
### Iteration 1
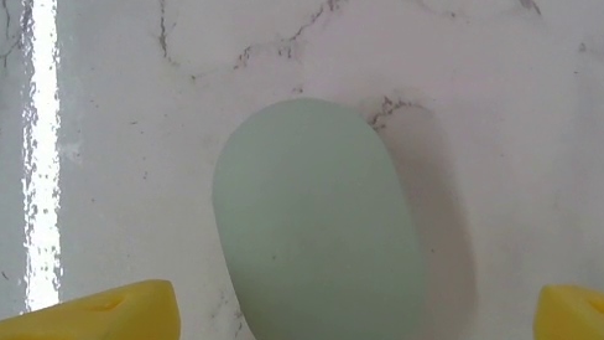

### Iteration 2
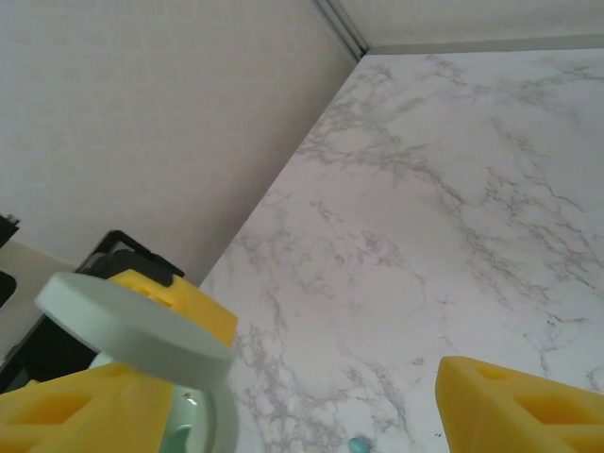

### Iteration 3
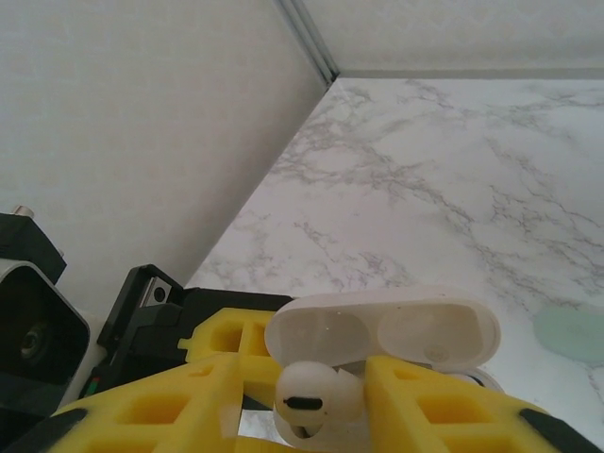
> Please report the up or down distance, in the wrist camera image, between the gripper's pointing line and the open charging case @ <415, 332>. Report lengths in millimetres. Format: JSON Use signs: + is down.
{"down_mm": -10}
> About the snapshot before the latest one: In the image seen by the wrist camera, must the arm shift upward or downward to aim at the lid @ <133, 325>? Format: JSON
{"result": "up"}
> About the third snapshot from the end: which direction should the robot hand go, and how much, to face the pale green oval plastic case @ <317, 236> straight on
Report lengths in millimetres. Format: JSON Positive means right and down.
{"right_mm": -9, "down_mm": -8}
